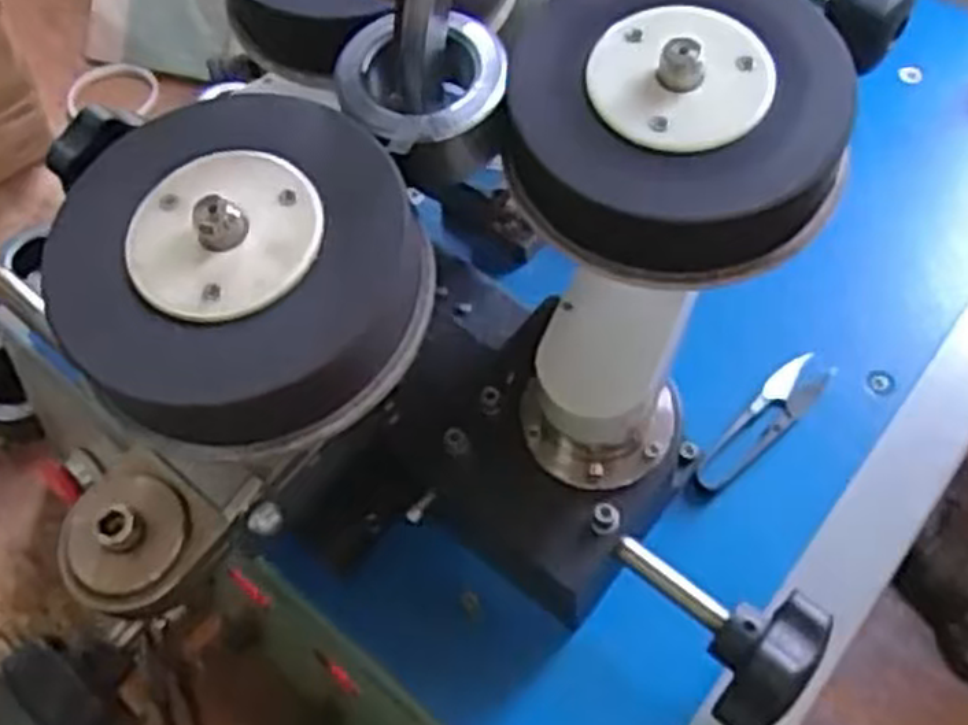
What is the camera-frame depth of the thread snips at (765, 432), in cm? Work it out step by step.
Opposite edges: (818, 360), (698, 497)
Actual span across the view ≈ 9.7 cm
Span in the image = √((818 - 698)² + (497 - 360)²) = 182 px
Focal length ≈ 1060 px
Distance = focal length × actual span / span in the image = 1060 × 9.7 / 182 = 56.5 cm
